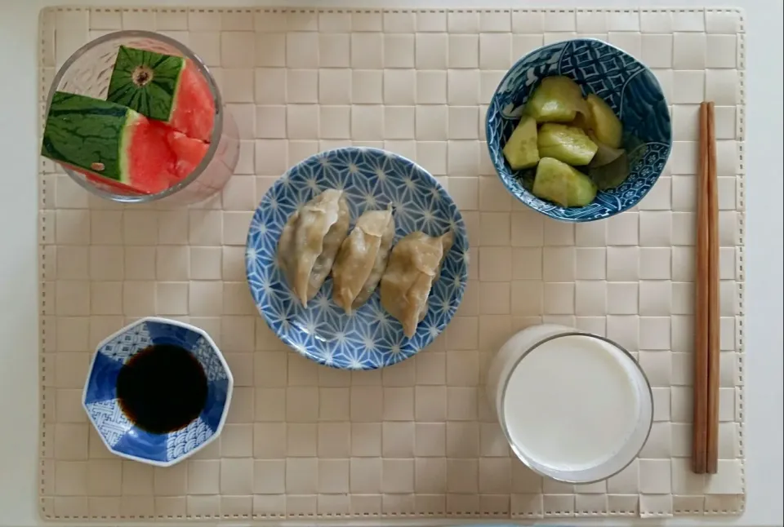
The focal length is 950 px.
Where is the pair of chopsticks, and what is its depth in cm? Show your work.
Pixel: (708, 305)
Opposite edges: (705, 471), (708, 103)
Size in pixels = sqrt((708 - 705)^2 + (471 - 103)^2) = 368 px
True size: about 22.2 cm
Depth = focal length * true size / size in pixels = 950 * 22.2 / 368 = 57.3 cm
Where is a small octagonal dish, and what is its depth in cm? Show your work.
Pixel: (118, 417)
Opposite edges: (103, 440), (214, 342)
Size in pixels = sqrt((214 - 103)^2 + (440 - 342)^2) = 148 px
True size: about 8.6 cm
Depth = focal length * true size / size in pixels = 950 * 8.6 / 148 = 55.2 cm
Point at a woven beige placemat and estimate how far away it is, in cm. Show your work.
Pixel: (510, 276)
Opposite edges: (44, 325), (740, 223)
Size in pixels = sqrt((740 - 44)^2 + (325 - 223)^2) = 703 px
True size: about 42.7 cm
Depth = focal length * true size / size in pixels = 950 * 42.7 / 703 = 57.7 cm
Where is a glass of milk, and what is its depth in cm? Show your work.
Pixel: (570, 402)
Opposite edges: (500, 350), (637, 453)
Size in pixels = sqrt((637 - 500)^2 + (453 - 350)^2) = 171 px
True size: about 9.6 cm
Depth = focal length * true size / size in pixels = 950 * 9.6 / 171 = 53.3 cm
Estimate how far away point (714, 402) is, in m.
0.57
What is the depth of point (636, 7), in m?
0.58
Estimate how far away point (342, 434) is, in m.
0.58
